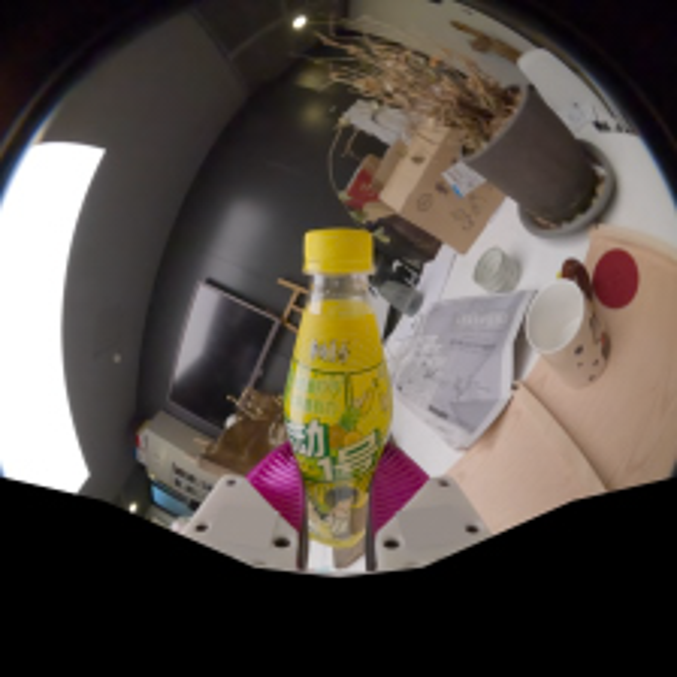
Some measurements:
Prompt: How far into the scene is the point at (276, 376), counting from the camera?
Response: The distance between the lens and the point at (276, 376) is 263.3 cm.

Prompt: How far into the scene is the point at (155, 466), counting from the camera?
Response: The distance between the lens and the point at (155, 466) is 269.0 cm.

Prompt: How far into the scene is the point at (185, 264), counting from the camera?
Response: The distance between the lens and the point at (185, 264) is 228.8 cm.

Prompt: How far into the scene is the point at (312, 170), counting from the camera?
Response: The distance between the lens and the point at (312, 170) is 205.9 cm.

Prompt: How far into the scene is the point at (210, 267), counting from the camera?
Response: The distance between the lens and the point at (210, 267) is 230.6 cm.

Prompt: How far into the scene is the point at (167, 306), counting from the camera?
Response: The distance between the lens and the point at (167, 306) is 241.5 cm.

